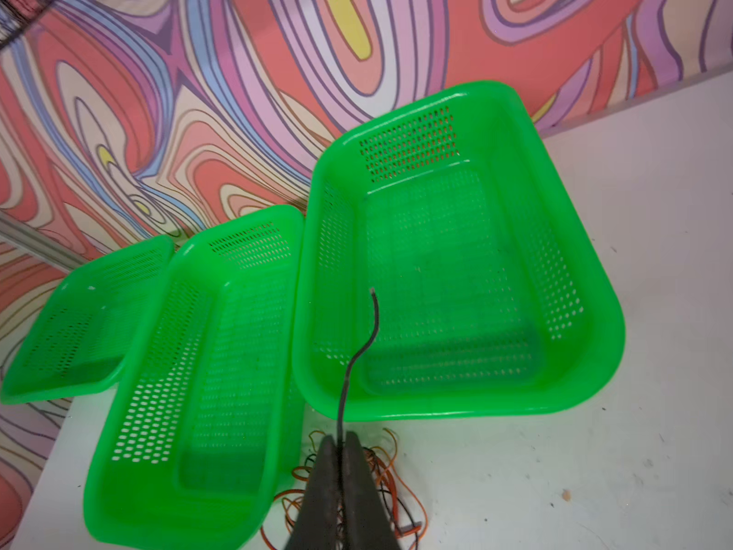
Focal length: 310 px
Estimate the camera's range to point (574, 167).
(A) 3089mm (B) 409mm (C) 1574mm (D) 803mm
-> (B)
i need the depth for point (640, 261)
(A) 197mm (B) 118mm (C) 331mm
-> (C)
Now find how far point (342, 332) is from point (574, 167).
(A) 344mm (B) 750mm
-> (A)
